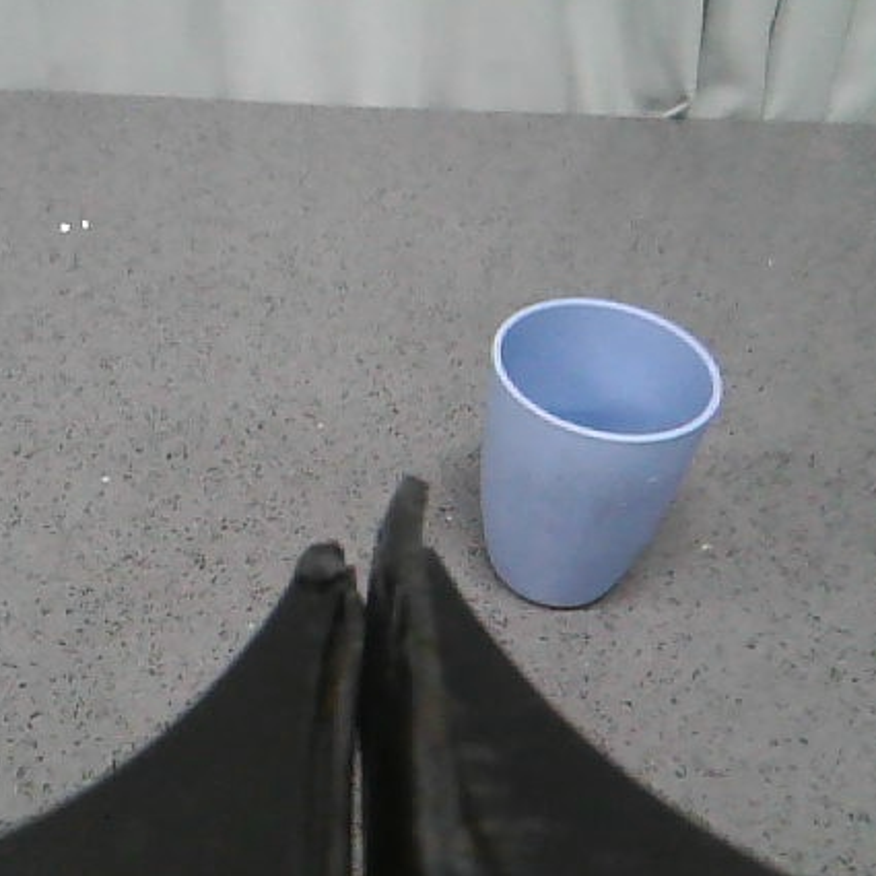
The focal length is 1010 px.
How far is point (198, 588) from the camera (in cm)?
39.7
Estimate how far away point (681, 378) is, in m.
0.37
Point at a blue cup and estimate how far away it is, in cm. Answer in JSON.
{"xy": [607, 394], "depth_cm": 40.2}
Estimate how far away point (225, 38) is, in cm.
70.8
